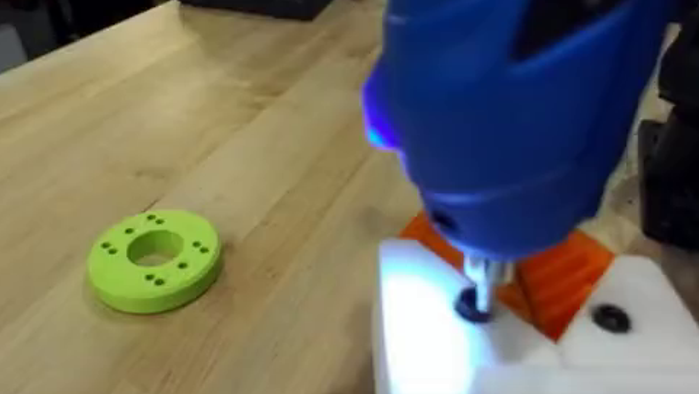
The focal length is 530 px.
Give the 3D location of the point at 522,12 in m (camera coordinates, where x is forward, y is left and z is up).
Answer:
(0.089, -0.030, 0.032)

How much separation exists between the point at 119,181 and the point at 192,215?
0.11 metres

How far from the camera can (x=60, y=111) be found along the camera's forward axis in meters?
0.56

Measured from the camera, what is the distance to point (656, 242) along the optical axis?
1.401ft

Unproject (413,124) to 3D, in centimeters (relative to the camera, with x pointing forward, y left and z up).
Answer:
(9.0, -1.1, 1.2)

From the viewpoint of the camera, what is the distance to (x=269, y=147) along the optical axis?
20.38 inches

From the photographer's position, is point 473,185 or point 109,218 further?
point 109,218

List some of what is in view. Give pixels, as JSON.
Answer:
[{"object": "white blocky plastic holder", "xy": [532, 359]}]

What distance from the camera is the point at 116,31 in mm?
738

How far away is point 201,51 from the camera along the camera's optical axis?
694mm

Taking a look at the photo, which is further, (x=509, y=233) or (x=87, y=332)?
(x=87, y=332)

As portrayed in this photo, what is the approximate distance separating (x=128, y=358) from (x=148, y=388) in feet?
0.09

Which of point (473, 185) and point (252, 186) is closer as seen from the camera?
point (473, 185)

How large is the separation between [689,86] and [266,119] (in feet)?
1.25

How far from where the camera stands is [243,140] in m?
0.53

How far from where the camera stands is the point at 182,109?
1.868ft

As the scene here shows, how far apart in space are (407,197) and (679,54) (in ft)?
0.78

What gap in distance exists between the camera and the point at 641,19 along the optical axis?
3.60 inches
